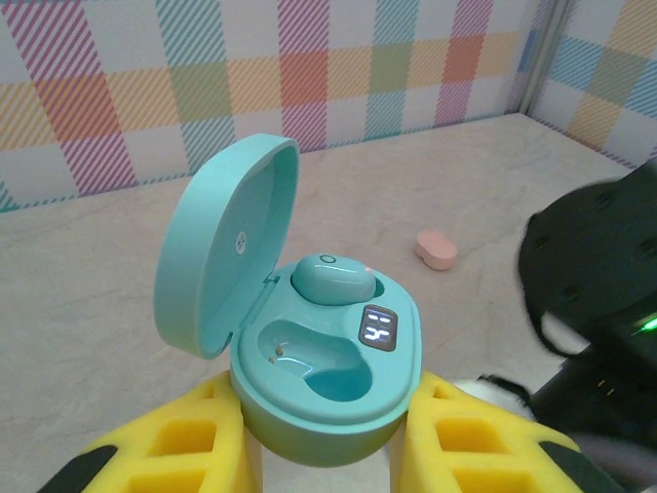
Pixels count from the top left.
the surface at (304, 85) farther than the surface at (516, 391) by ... 46.0cm
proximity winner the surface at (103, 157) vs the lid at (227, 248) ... the lid at (227, 248)
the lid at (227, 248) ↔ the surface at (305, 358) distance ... 2.9cm
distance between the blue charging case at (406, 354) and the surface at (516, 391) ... 19.5cm
